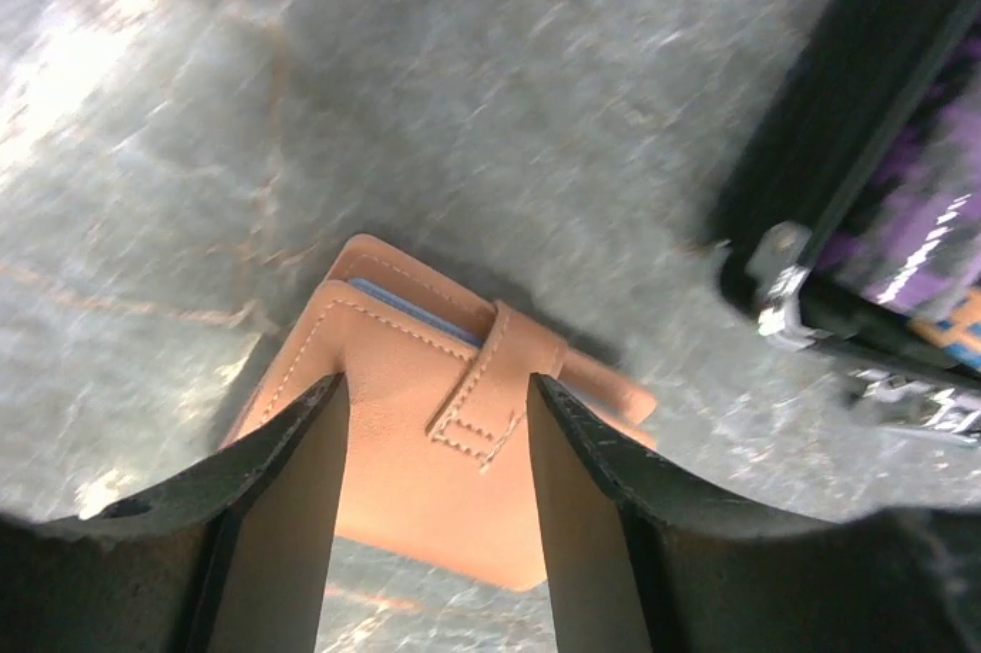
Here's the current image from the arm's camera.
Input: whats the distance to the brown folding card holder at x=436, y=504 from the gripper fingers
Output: Close to 0.039 m.
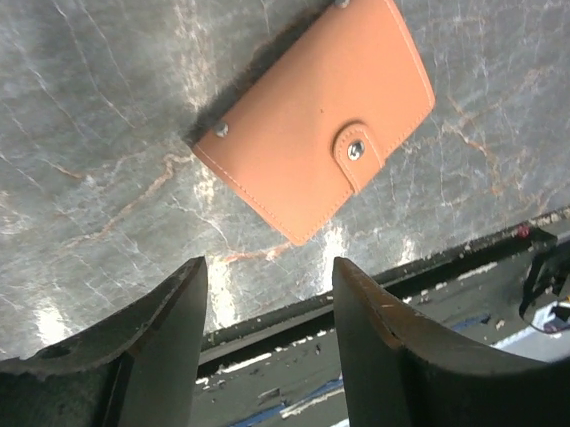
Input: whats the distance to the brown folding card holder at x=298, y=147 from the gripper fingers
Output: Close to 0.066 m.
